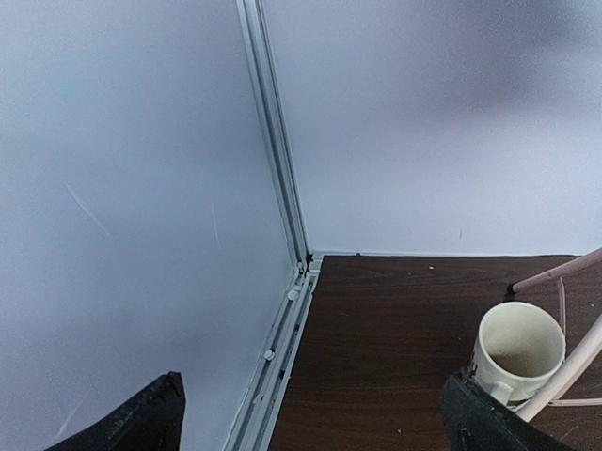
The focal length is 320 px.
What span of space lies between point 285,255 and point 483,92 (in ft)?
1.46

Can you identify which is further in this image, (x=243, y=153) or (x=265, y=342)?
(x=265, y=342)

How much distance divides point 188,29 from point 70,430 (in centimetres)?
39.8

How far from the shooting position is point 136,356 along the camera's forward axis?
232mm

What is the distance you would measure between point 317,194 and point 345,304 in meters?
0.20

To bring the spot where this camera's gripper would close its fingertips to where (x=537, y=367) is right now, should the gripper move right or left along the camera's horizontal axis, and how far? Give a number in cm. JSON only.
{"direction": "right", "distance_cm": 23.0}

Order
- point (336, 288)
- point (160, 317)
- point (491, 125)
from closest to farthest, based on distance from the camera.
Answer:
point (160, 317) → point (491, 125) → point (336, 288)

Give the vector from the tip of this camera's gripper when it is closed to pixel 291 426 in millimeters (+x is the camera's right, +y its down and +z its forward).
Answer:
(-24, 182, 245)

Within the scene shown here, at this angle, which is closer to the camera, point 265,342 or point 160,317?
point 160,317

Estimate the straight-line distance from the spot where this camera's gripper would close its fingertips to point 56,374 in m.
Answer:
0.19

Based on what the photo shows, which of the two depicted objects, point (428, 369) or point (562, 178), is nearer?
point (428, 369)

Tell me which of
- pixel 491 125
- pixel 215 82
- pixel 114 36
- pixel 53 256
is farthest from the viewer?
pixel 491 125

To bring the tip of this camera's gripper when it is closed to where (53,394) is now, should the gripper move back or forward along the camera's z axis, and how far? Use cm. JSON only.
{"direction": "forward", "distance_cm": 5.4}

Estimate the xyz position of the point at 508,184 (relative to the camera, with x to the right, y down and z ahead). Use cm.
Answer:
(33.8, -8.5, 46.2)

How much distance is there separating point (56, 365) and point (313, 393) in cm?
30.5

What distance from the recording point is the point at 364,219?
573 mm

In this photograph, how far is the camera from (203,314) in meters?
0.34

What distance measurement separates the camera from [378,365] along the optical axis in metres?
0.39

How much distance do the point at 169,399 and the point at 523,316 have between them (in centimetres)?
32.7

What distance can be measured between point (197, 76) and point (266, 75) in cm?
16.0

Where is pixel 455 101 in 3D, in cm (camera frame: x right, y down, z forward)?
(22.2, -20.3, 41.9)

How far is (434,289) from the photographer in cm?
48.9

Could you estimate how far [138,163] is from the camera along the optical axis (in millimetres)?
242

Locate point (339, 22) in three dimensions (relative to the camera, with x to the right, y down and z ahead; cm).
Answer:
(4.3, -31.5, 39.5)

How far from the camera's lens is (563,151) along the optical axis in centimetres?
39.9

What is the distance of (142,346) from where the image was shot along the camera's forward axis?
24.0cm

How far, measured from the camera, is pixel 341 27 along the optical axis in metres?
0.40
